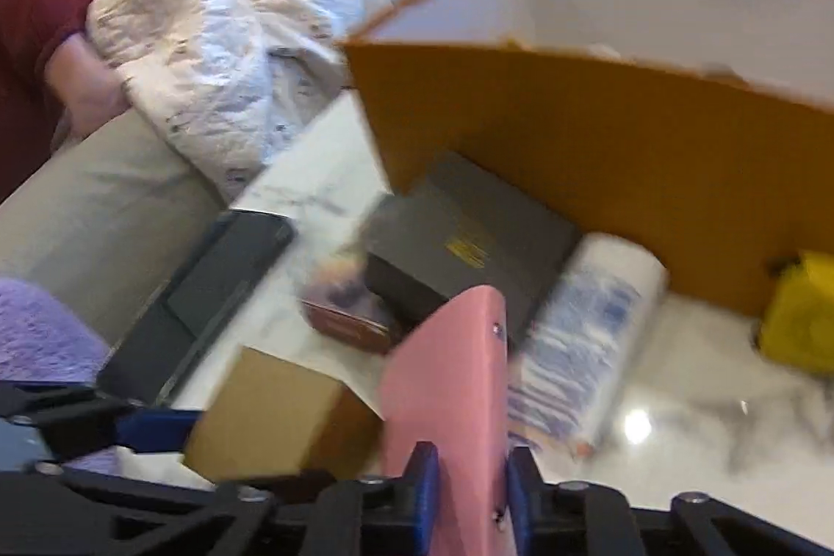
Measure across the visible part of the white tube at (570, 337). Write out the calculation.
Real span ≈ 4.5 cm
Endpoints: (532, 321), (628, 363)
Span in pixels = √((628 - 532)² + (363 - 321)²) = 105 px
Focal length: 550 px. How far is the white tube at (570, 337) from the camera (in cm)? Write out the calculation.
Distance = focal length · real span / span in pixels = 550 · 4.5 / 105 = 23.6 cm
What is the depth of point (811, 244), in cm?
18.9
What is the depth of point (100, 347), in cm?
32.5
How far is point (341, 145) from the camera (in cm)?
40.4
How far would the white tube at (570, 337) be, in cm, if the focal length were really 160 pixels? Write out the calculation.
Distance = focal length · real span / span in pixels = 160 · 4.5 / 105 = 6.9 cm
